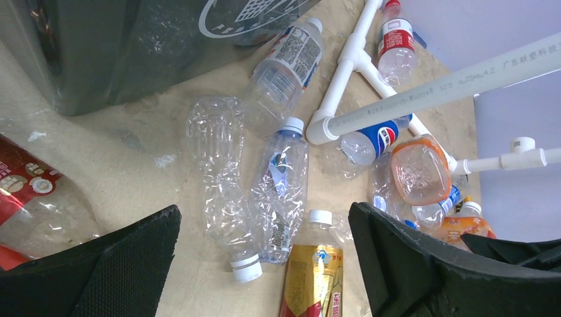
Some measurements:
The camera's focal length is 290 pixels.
The side offset from the fingertips to the white cap at x=318, y=216 works out to 5cm right.
The Euclidean distance from the gripper fingertips to the bottle at x=312, y=297 is 21cm.
